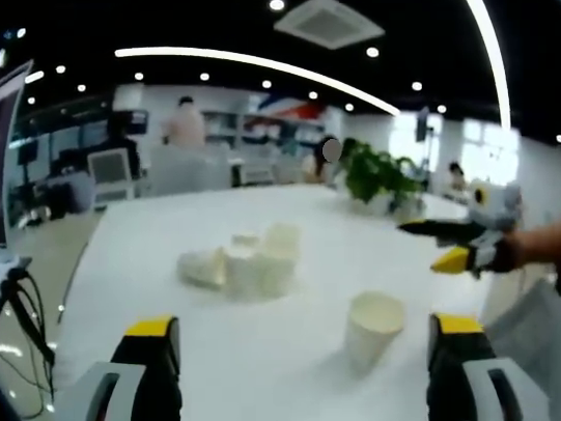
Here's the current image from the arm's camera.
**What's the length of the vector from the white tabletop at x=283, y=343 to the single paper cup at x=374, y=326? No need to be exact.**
13 cm

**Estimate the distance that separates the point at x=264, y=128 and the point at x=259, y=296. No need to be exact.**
557 cm

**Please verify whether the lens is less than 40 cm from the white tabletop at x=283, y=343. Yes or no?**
yes

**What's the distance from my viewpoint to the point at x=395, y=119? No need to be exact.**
507 cm

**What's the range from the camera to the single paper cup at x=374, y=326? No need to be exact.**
20 cm

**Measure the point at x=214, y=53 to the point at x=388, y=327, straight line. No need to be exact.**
401 cm

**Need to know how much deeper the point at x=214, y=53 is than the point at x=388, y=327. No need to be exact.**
266 cm

